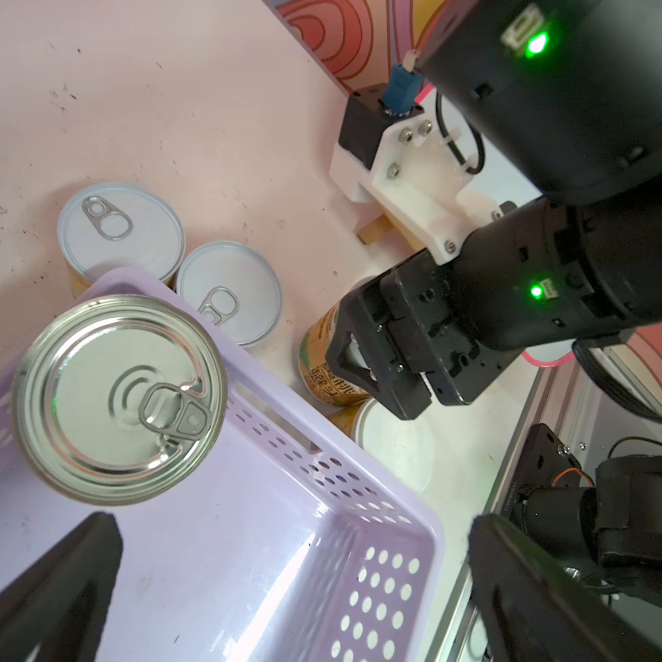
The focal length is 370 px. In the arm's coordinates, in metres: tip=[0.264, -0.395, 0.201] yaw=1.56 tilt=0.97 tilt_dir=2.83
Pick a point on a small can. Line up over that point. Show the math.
Small can: pixel (330, 387)
Going straight down, the gripper lands at: (185, 520)
Gap right in the image ≈ 0.098 m
Gap up in the image ≈ 0.089 m
Image right, in the arm's axes = (cos(yaw), sin(yaw)) = (cos(1.56), sin(1.56)) = (0.011, 1.000)
Image up, in the arm's axes = (-sin(yaw), cos(yaw)) = (-1.000, 0.011)
Move = gap right * image right + gap up * image up = 0.098 * (0.011, 1.000) + 0.089 * (-1.000, 0.011) = (-0.088, 0.099) m
Goal = tip + move = (0.264, -0.395) + (-0.088, 0.099) = (0.176, -0.296) m
Length of the move = sqrt((-0.088)^2 + 0.099^2) = 0.132 m
Lined up to begin with (within 0.02 m)? 0.132 >= 0.02, so no
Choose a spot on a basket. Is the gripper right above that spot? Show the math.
Basket: pixel (282, 557)
Going straight down, the gripper lands at: (185, 520)
Gap right in the image ≈ 0.070 m
Gap up in the image ≈ -0.023 m
Image right, in the arm's axes = (cos(yaw), sin(yaw)) = (cos(1.56), sin(1.56)) = (0.011, 1.000)
Image up, in the arm's axes = (-sin(yaw), cos(yaw)) = (-1.000, 0.011)
Move = gap right * image right + gap up * image up = 0.070 * (0.011, 1.000) + (-0.023) * (-1.000, 0.011) = (0.024, 0.070) m
Goal = tip + move = (0.264, -0.395) + (0.024, 0.070) = (0.288, -0.325) m
Length of the move = sqrt(0.024^2 + 0.070^2) = 0.074 m
Lined up (within 0.02 m)? 0.074 >= 0.02, so no
